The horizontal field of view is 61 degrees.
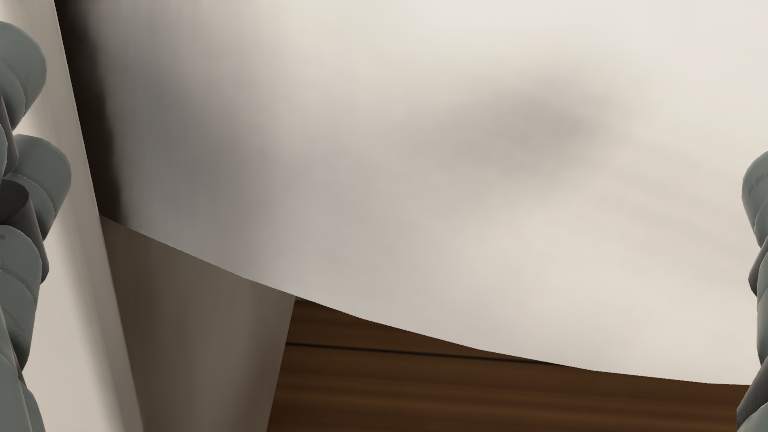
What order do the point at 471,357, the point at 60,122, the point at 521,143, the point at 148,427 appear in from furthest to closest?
the point at 471,357 > the point at 148,427 > the point at 521,143 > the point at 60,122

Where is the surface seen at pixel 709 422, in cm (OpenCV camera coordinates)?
(54.8, 34.8, 110.7)

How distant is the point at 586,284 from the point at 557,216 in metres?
0.037

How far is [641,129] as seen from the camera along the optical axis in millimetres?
230

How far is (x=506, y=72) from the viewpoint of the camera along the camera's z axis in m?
0.220

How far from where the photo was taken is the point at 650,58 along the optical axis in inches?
8.48

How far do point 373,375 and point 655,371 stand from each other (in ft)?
2.884

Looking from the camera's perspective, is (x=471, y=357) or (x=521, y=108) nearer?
(x=521, y=108)

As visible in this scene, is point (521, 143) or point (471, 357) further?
point (471, 357)

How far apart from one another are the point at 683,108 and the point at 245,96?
150 millimetres

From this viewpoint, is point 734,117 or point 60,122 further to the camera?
point 734,117

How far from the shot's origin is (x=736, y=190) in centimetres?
24.2

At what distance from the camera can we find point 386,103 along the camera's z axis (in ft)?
0.747

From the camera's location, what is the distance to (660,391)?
3.794ft

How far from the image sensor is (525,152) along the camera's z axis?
9.31 inches

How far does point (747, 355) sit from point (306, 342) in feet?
3.173

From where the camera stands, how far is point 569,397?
44.51 inches

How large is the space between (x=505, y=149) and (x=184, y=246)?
133 millimetres

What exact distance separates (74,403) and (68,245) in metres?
0.074

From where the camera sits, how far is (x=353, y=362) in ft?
3.810

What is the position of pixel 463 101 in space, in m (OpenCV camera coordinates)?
(0.027, -0.039, 0.226)

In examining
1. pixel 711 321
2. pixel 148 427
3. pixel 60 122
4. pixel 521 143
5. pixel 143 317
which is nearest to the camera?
pixel 60 122

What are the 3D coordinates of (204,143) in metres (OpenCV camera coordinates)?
(-0.065, -0.026, 0.239)
